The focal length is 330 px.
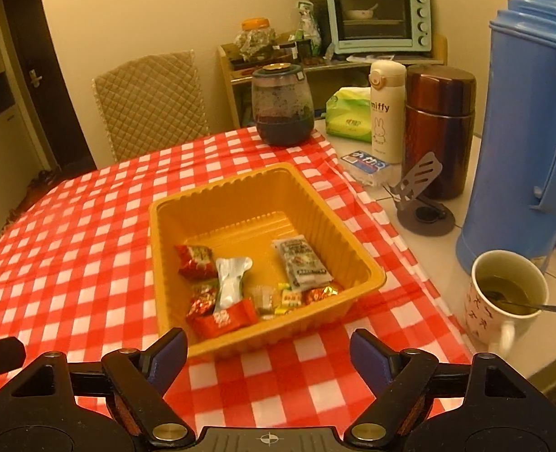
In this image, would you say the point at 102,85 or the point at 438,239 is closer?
the point at 438,239

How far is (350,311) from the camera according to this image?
1.140 feet

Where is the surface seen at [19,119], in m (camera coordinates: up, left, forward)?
(1.047, 2.377, 2.360)

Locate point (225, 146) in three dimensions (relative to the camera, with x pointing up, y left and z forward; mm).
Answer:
(178, 114, 733)

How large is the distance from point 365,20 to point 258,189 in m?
1.06

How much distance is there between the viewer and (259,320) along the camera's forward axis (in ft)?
1.13

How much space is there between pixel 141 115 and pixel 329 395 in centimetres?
127.0

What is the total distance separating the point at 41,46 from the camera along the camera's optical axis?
2.23m

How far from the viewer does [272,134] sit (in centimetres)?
67.4

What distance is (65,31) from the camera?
3.674 feet

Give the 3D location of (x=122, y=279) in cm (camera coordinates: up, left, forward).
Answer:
(-7.2, 21.8, 43.5)

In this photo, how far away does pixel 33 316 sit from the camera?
0.39 metres

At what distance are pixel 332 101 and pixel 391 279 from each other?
44.7cm

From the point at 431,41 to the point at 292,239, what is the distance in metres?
1.28

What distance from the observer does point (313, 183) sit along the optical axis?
1.795ft

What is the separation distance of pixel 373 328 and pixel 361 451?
0.965 ft

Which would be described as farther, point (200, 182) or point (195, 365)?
point (200, 182)

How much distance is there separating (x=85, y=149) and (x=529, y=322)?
3501 mm

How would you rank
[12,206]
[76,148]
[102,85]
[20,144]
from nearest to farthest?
[102,85] → [12,206] → [20,144] → [76,148]

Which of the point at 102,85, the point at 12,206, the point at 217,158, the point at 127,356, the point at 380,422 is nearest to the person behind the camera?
the point at 380,422

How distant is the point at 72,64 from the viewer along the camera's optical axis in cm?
121.5

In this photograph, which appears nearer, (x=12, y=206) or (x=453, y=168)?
(x=453, y=168)

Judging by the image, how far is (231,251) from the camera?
450 mm
